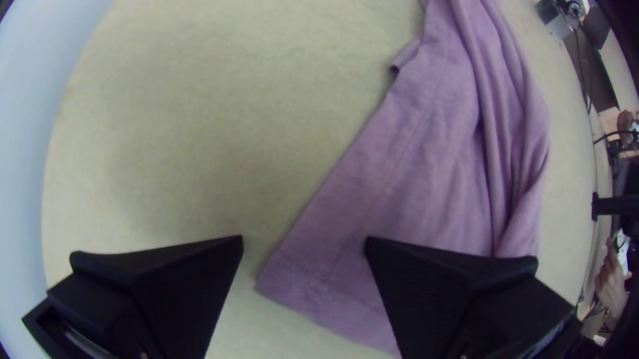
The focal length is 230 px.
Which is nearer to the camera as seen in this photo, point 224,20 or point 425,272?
point 425,272

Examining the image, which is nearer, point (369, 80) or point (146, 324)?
point (146, 324)

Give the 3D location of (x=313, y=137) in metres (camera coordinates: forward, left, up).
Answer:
(0.116, -0.005, 0.024)

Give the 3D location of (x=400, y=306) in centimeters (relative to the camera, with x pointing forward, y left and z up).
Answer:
(7.5, -3.8, -4.8)

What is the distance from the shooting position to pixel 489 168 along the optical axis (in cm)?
11.1

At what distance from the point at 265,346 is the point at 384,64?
0.182 meters

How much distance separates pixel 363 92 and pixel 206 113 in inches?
3.51

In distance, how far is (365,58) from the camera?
0.394ft

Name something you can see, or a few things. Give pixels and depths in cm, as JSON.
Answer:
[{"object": "t-shirt", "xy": [412, 180], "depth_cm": 11.2}]

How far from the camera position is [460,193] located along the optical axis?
113mm

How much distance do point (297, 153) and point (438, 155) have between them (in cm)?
7.8

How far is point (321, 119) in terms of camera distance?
0.384ft

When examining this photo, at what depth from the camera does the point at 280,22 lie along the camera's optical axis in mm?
121

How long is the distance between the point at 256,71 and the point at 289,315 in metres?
0.138

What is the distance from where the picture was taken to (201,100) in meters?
0.117

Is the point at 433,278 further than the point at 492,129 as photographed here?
No

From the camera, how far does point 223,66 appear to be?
0.389ft

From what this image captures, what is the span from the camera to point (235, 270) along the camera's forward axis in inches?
3.94
